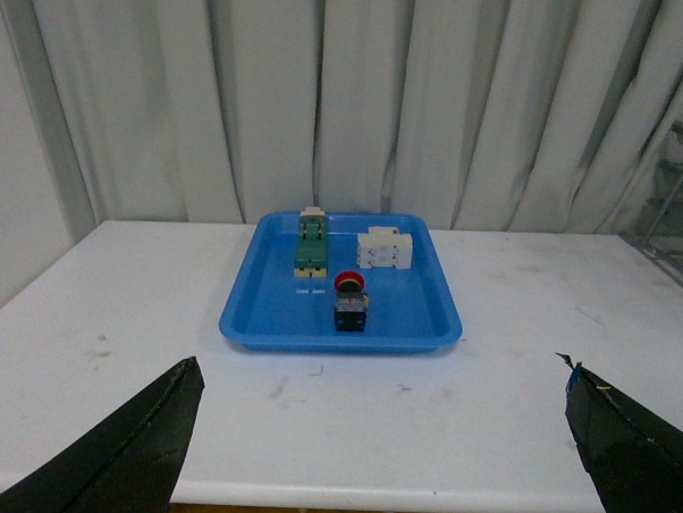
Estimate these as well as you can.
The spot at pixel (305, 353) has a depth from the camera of 19.3 in.
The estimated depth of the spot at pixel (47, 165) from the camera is 24.7 in.
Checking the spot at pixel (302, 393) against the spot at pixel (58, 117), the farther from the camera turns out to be the spot at pixel (58, 117).
